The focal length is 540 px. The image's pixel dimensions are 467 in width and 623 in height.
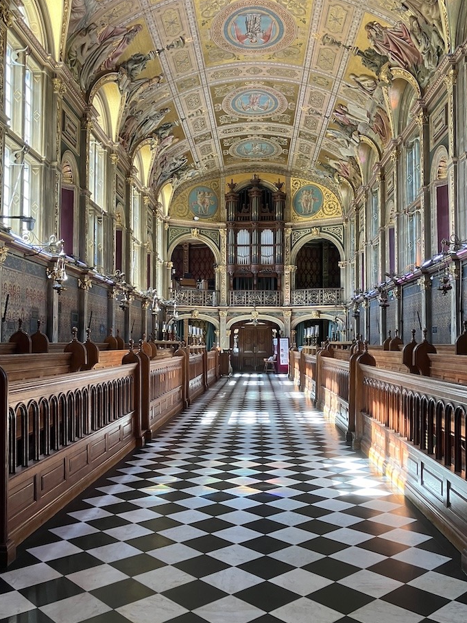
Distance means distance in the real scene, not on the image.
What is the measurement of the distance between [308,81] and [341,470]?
1853cm

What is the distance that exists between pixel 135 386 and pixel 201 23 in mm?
14331

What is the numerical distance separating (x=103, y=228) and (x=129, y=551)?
16823mm

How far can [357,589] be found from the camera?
10.2 ft

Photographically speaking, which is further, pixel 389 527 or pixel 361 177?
pixel 361 177

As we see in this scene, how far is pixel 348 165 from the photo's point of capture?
87.6 ft

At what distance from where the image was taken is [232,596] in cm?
299

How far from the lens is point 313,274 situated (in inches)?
1419

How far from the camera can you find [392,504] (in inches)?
191

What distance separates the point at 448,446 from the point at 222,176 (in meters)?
29.5

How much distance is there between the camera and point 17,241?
11.1 metres

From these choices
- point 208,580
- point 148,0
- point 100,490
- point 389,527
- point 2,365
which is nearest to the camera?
point 208,580

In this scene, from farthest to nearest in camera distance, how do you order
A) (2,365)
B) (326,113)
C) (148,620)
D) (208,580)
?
(326,113)
(2,365)
(208,580)
(148,620)

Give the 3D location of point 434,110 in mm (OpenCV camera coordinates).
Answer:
(5840, -5828, 15829)

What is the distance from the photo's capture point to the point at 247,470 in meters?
6.22

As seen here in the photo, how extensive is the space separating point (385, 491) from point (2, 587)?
364cm

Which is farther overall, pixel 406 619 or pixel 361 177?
pixel 361 177

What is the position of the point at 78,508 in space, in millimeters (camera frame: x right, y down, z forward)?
(-1362, 1726, 4672)

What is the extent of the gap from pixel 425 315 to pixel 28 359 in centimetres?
1222

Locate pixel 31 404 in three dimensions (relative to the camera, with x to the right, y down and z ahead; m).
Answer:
(-1.60, 0.74, 4.22)

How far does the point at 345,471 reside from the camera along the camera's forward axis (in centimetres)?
628

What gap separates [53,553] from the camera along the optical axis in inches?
143

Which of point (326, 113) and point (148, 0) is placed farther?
point (326, 113)
